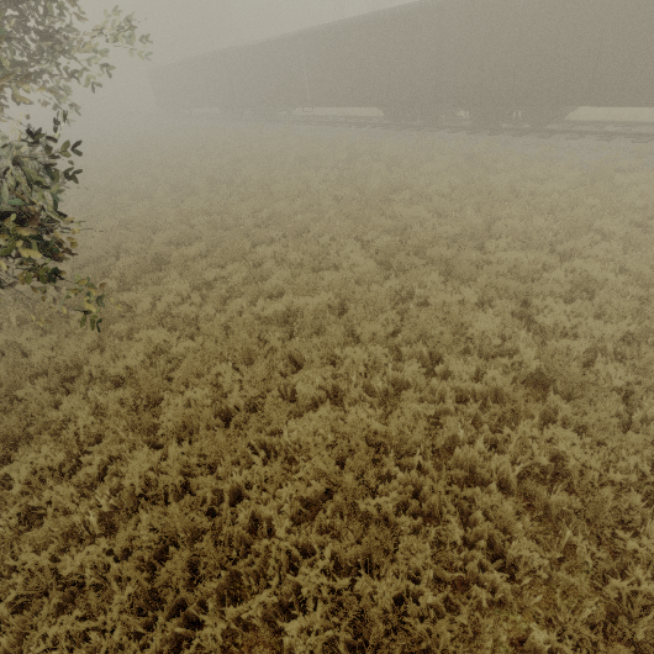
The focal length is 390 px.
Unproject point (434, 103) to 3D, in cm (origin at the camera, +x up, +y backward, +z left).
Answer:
(990, -1749, -473)

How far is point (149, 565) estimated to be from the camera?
447 cm

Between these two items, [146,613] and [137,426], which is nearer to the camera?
[146,613]

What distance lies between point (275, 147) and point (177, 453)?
1959 cm

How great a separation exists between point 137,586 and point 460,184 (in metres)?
13.3

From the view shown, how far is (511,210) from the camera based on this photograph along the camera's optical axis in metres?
10.0

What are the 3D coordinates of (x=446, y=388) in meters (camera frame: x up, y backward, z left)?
(-0.89, -5.86, -1.73)

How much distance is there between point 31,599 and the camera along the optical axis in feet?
14.1

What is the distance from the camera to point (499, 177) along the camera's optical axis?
1262cm

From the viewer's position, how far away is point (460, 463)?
16.5ft

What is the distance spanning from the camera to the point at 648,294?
289 inches

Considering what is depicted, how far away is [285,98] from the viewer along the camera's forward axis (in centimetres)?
2519

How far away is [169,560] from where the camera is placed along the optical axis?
14.0 feet

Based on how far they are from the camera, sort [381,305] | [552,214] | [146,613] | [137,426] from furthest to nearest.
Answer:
[552,214] > [381,305] > [137,426] > [146,613]

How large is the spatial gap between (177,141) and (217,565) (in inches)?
1212

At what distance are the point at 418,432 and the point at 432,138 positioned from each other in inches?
621

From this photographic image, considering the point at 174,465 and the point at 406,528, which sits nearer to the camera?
the point at 406,528

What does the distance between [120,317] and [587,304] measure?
31.0ft

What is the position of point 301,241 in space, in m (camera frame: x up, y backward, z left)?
(2.35, -10.75, 0.71)

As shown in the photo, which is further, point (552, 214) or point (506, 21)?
point (506, 21)

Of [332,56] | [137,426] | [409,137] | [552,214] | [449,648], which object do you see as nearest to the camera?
[449,648]

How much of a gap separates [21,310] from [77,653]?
834cm

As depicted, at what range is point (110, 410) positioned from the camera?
5773mm
